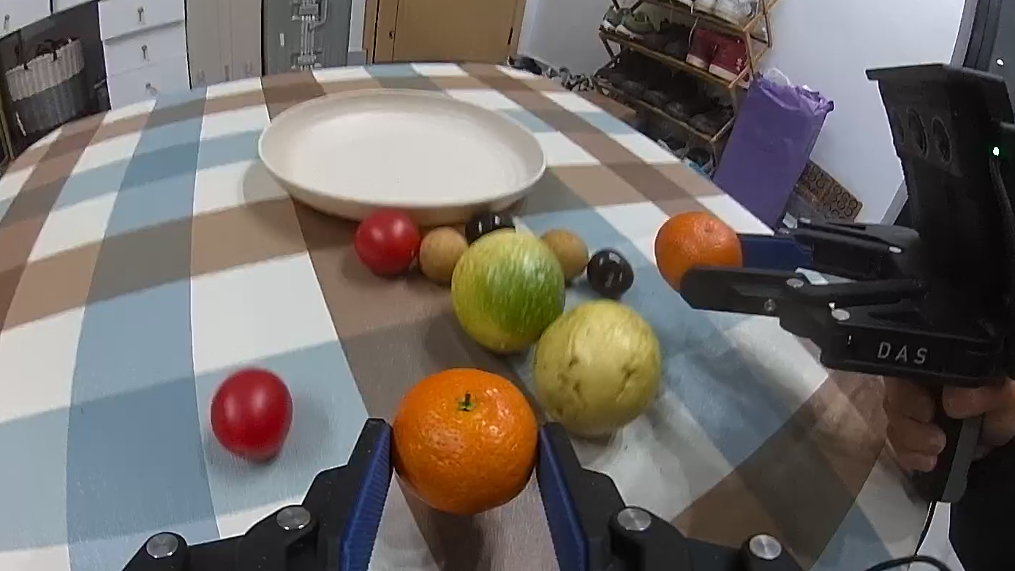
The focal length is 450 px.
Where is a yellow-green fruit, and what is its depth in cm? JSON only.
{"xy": [595, 361], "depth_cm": 17.7}
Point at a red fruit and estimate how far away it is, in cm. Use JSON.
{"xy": [250, 404], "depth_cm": 16.2}
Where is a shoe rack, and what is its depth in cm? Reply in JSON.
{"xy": [758, 31], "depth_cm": 132.6}
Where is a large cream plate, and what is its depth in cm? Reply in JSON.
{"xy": [433, 156], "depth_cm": 37.0}
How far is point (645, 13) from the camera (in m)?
1.725
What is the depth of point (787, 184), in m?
1.413
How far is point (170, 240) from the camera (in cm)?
26.9
